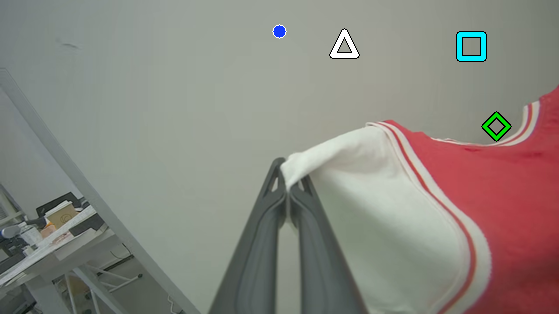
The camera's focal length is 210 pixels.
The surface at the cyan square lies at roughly 361 millimetres from the camera.
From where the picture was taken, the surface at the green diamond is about 368 millimetres away.
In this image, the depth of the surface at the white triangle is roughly 347 millimetres.
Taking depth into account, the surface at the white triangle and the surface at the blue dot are 108 millimetres apart.
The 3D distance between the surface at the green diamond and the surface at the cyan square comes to 151 millimetres.
